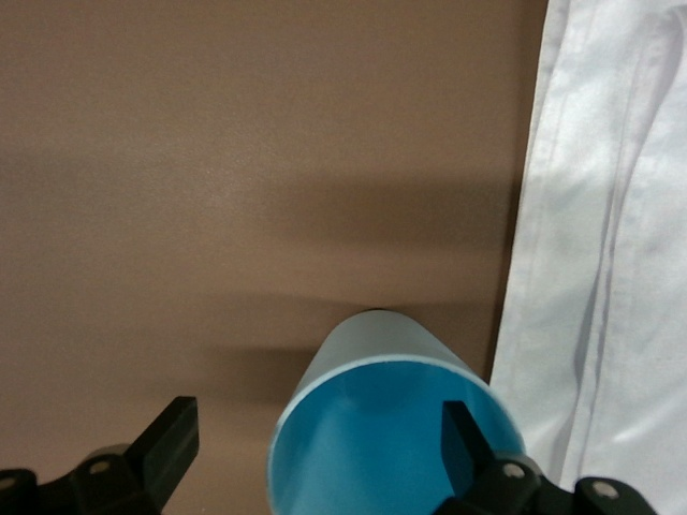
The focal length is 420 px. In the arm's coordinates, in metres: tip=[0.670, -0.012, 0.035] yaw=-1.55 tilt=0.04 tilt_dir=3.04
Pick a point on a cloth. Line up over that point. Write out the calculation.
Cloth: at (590, 376)
Spot straight below the gripper: (324, 388)
Gap right in the picture ~ 0.127 m
Gap up in the picture ~ 0.001 m
Picture right, in the arm's axes = (cos(yaw), sin(yaw)) = (cos(-1.55), sin(-1.55)) = (0.021, -1.000)
Picture up, in the arm's axes = (-sin(yaw), cos(yaw)) = (1.000, 0.021)
Move = gap right * picture right + gap up * picture up = 0.127 * (0.021, -1.000) + 0.001 * (1.000, 0.021) = (0.004, -0.127) m
Target = tip + move = (0.670, -0.012) + (0.004, -0.127) = (0.674, -0.139) m
Distance to move = sqrt(0.004**2 + (-0.127)**2) = 0.127 m
Lined up to begin with (within 0.02 m)? 0.127 >= 0.02, so no
